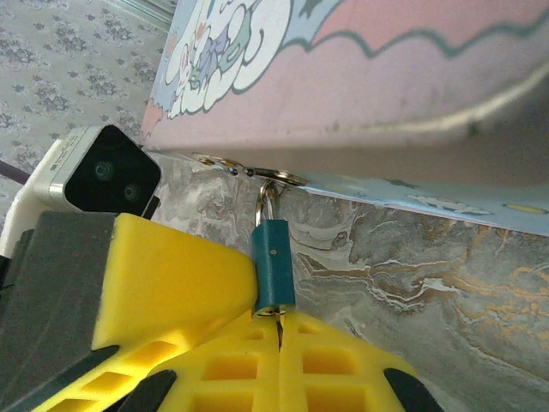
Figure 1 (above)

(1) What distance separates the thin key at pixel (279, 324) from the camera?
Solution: Maybe 8 centimeters.
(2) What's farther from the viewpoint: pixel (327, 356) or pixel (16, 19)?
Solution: Pixel (16, 19) is more distant.
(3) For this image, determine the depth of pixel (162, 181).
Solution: Roughly 43 centimeters.
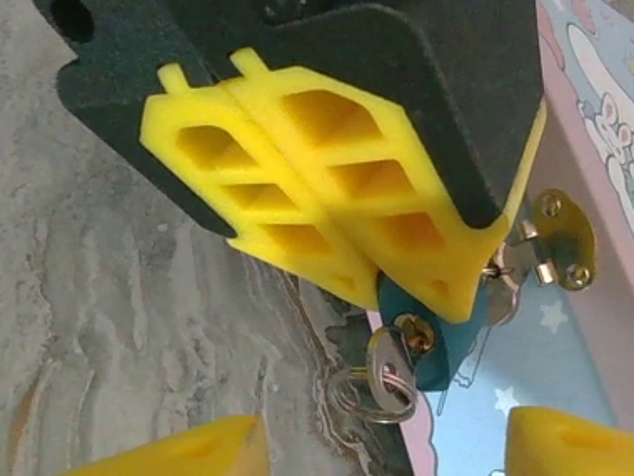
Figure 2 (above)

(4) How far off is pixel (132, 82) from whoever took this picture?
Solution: It's 8 centimeters away.
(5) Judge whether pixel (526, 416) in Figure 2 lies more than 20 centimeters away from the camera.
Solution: Nope
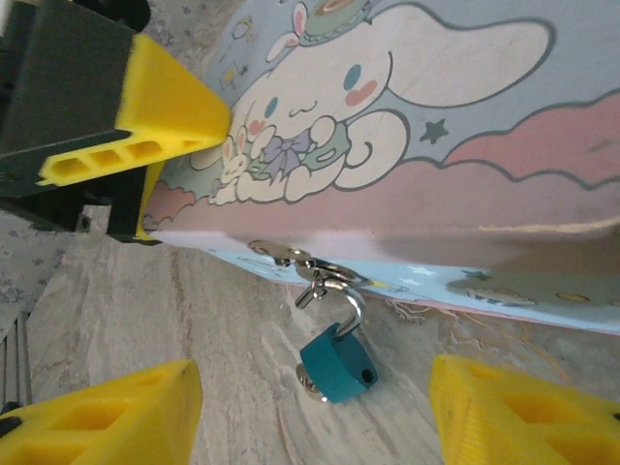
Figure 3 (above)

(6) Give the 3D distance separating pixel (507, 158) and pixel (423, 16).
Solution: My estimate is 5 centimeters.
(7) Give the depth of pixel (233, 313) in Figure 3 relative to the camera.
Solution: Maybe 22 centimeters.
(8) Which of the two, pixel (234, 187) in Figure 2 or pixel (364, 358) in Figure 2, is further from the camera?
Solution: Pixel (364, 358) in Figure 2 lies farther out.
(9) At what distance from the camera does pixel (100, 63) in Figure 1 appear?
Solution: I'd say 59 centimeters.
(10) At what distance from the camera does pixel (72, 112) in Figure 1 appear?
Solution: 57 centimeters, roughly.
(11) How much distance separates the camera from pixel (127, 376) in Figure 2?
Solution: Close to 16 centimeters.
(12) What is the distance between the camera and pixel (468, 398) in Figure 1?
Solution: Roughly 9 centimeters from the viewpoint.
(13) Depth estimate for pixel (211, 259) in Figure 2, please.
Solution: 19 centimeters from the camera.
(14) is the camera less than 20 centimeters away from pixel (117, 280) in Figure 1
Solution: Yep
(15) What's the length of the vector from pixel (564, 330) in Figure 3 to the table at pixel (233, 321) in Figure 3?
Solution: My estimate is 16 centimeters.
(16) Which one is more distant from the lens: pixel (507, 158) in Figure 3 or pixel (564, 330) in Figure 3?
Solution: Pixel (564, 330) in Figure 3 is further away.
